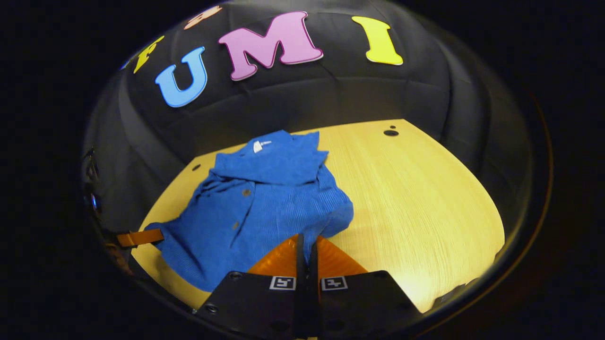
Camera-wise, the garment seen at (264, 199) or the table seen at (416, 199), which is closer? The table.
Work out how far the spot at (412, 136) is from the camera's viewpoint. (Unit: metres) 0.396 m or so.
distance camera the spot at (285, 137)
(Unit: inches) 21.6 in, roughly.
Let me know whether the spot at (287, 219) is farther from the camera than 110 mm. yes
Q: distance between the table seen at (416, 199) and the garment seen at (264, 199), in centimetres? It's about 30.0 cm.
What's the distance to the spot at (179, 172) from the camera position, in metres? That's 0.738 m.
